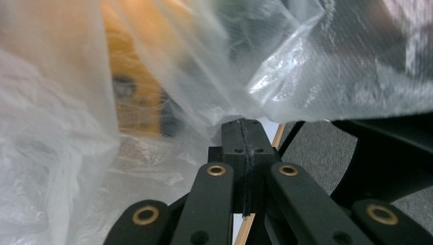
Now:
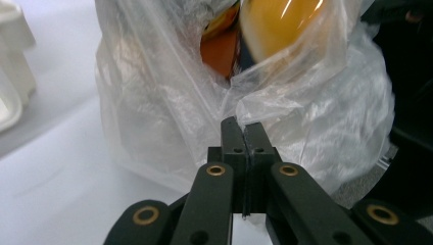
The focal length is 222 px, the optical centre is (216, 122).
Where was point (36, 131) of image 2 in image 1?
out of view
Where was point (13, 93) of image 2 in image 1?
out of view
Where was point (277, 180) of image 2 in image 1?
on the gripper
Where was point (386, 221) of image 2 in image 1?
on the gripper
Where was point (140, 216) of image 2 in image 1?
on the gripper
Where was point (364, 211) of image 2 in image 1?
on the gripper
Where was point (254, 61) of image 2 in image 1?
moved
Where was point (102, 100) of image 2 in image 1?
out of view
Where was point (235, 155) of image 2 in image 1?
on the gripper
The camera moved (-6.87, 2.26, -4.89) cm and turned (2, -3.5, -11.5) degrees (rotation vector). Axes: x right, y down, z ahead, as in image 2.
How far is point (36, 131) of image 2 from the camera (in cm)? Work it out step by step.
In image 1: out of view, so can't triangulate
Depth by eye ≈ 17.7 cm
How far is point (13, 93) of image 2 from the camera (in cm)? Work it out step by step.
In image 1: out of view, so can't triangulate
Depth by eye ≈ 15.1 cm
